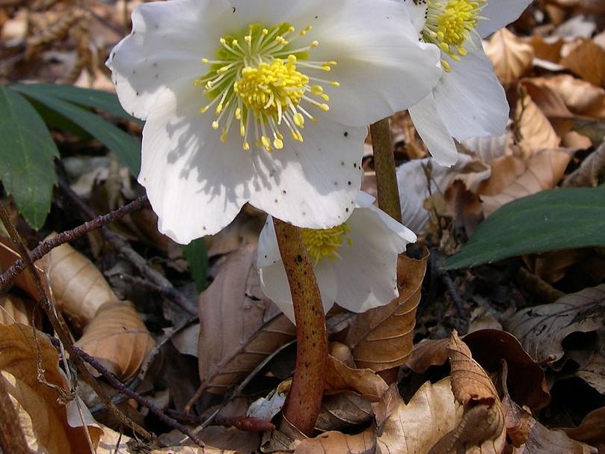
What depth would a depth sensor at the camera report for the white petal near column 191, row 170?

0.247 meters.

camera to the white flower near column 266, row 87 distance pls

0.245 meters.

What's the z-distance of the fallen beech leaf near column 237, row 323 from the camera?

0.294 meters.

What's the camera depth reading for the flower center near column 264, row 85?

0.244 meters.

